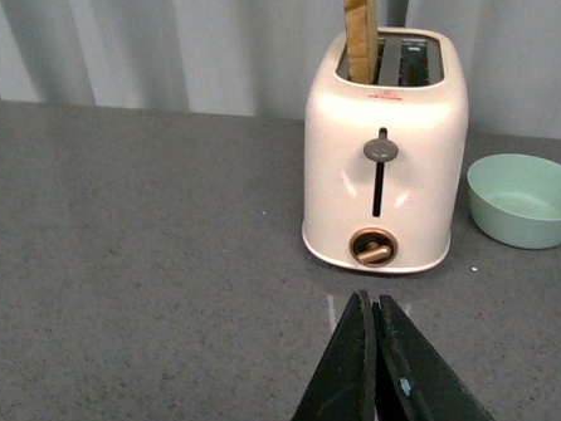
**Question:** Would a 51 mm slot accommodate the toaster widthwise?
**Answer:** No.

**Question:** Which is at a greater distance from the camera, the mint bowl or the toaster?
**Answer:** The mint bowl is more distant.

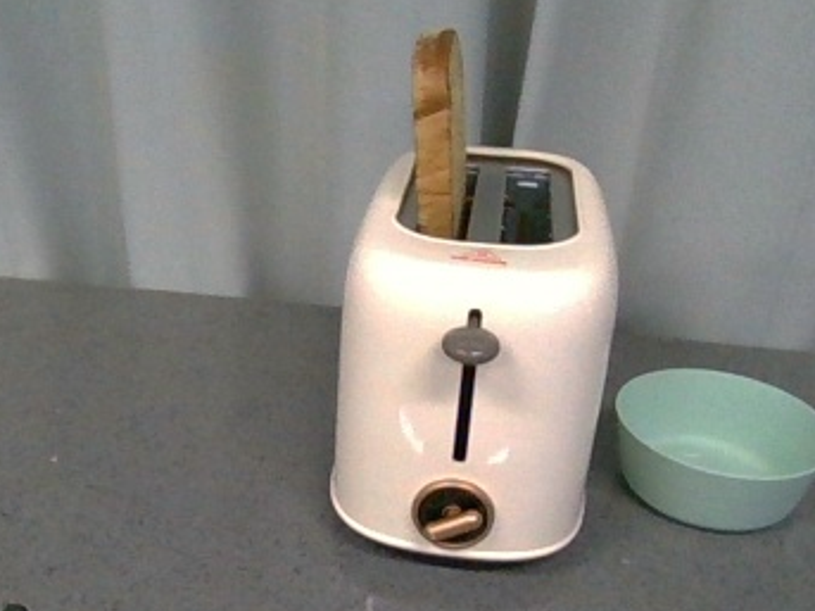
**Question:** Which is at a greater distance from the camera, the mint bowl or the toaster?
**Answer:** The mint bowl is more distant.

